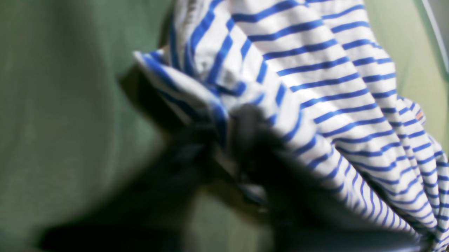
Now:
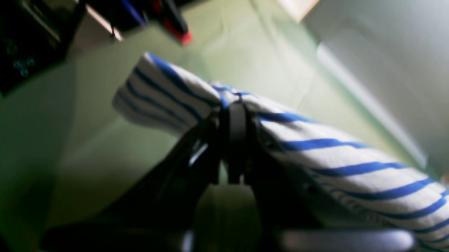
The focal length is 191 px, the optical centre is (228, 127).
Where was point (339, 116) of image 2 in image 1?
out of view
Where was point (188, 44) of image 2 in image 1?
out of view
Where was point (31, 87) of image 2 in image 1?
out of view
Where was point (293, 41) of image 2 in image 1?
out of view
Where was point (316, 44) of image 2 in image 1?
out of view
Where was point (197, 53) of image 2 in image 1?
out of view
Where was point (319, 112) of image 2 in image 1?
out of view
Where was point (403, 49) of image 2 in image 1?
out of view
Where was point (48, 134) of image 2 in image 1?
out of view
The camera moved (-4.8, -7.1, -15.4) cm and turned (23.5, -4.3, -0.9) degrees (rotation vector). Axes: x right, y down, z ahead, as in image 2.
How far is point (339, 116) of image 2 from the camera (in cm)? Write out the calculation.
In image 1: out of view, so can't triangulate
Depth by eye ≈ 46.2 cm
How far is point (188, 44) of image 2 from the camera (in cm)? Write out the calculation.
In image 1: out of view, so can't triangulate
Depth by eye ≈ 35.4 cm
